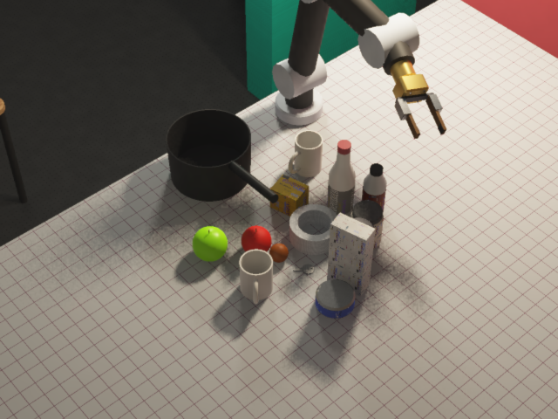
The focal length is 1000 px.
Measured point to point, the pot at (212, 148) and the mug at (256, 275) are 1.6ft apart.
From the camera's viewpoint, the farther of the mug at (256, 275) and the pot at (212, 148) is the pot.
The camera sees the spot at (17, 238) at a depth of 7.4ft.
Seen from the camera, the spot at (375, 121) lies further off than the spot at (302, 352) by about 1.6ft.
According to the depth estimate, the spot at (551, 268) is 7.3ft from the camera.
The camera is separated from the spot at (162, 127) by 12.8ft.
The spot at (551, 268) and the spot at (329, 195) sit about 1.7ft from each other.
